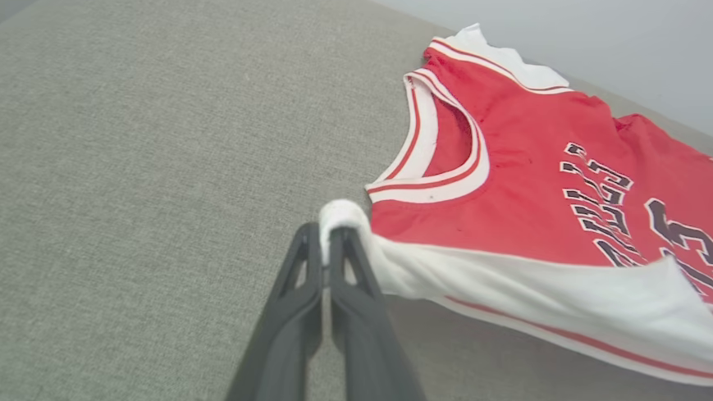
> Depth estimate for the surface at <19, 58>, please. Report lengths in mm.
about 277 mm
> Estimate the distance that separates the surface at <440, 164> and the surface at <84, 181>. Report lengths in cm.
about 23.0 cm
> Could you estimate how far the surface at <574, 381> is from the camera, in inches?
about 9.3 in
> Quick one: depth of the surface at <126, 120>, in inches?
about 10.1 in
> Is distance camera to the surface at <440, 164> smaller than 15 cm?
nope
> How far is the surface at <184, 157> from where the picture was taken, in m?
about 0.249 m
